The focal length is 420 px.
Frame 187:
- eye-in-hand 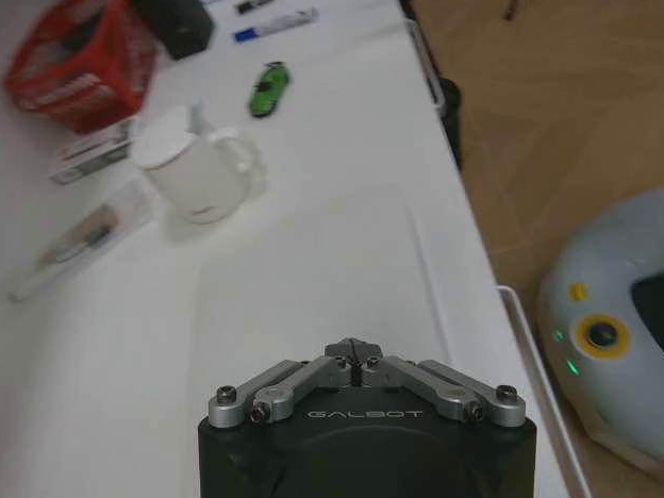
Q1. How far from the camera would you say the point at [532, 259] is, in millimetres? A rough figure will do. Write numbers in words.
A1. One thousand one hundred twenty-one millimetres

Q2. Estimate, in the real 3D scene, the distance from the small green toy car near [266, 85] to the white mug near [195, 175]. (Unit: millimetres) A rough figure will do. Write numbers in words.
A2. One hundred ninety-seven millimetres

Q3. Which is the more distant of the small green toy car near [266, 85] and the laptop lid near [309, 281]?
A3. The small green toy car

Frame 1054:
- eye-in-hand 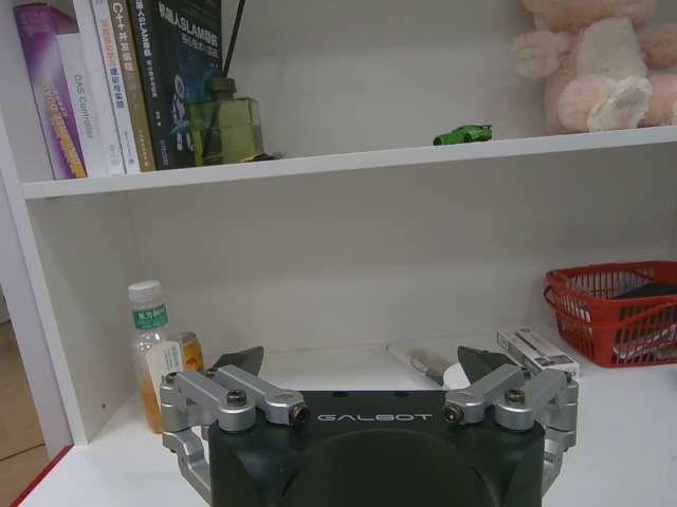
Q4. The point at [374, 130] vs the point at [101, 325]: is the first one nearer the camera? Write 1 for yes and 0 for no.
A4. 0

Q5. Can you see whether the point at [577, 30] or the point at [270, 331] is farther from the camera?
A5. The point at [270, 331]

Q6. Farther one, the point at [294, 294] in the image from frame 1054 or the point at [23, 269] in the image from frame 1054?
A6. The point at [294, 294] in the image from frame 1054

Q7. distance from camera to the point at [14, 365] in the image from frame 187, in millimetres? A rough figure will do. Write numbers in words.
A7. Four hundred fifty-four millimetres

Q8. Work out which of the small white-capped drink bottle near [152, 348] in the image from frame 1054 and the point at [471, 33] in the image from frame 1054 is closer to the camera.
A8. The small white-capped drink bottle near [152, 348] in the image from frame 1054

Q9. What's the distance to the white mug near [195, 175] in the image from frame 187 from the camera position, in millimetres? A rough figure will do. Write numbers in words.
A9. Four hundred eleven millimetres

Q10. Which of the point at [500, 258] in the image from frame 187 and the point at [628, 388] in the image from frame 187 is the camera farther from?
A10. The point at [500, 258] in the image from frame 187

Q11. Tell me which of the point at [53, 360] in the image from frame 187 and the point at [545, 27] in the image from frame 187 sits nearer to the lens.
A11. The point at [53, 360] in the image from frame 187

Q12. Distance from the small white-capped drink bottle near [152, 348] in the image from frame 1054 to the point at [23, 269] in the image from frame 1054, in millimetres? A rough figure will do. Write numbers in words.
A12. Two hundred millimetres

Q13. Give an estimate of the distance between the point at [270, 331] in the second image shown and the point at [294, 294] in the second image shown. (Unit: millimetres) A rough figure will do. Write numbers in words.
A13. Eighty-six millimetres

